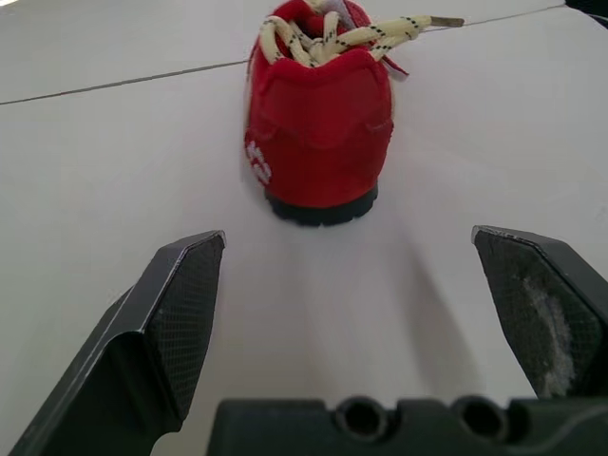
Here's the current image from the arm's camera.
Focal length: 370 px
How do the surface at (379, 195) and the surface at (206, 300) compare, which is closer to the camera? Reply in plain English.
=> Of the surface at (379, 195) and the surface at (206, 300), the shallower in depth is the surface at (206, 300).
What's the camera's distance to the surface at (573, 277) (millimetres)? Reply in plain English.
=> The camera is separated from the surface at (573, 277) by 66 millimeters.
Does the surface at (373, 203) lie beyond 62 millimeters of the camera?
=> Yes
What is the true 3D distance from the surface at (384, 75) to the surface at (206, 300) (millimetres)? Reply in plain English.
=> Going straight from the surface at (384, 75) to the surface at (206, 300) covers 92 millimeters.
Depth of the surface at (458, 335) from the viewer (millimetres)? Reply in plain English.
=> The depth at the surface at (458, 335) is 122 millimeters.
